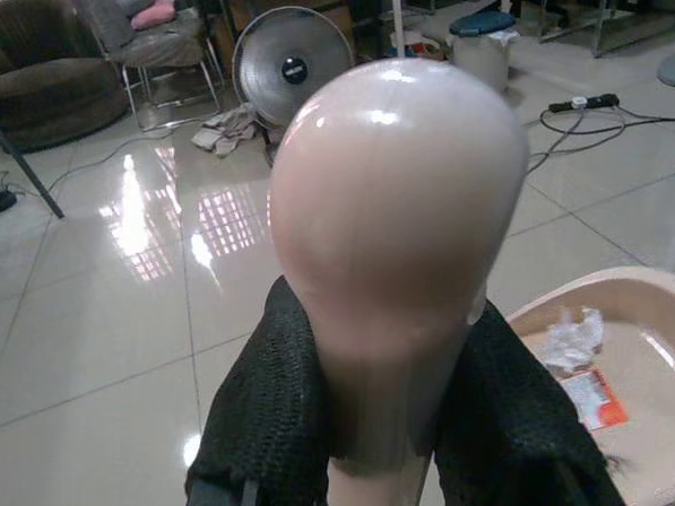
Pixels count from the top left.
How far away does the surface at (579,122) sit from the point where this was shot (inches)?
The surface at (579,122) appears at a camera distance of 55.5 in.
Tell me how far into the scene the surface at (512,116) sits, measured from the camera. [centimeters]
The z-distance from the camera to the surface at (512,116) is 6.1 cm.
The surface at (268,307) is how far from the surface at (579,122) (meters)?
The direct distance between the surface at (579,122) and the surface at (268,307) works out to 1.585 m.
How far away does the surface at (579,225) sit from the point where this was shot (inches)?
Seen from the camera, the surface at (579,225) lies at a depth of 42.5 in.
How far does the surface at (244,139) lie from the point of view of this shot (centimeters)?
The z-distance from the camera to the surface at (244,139) is 178.6 cm.
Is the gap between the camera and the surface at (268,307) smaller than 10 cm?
Yes
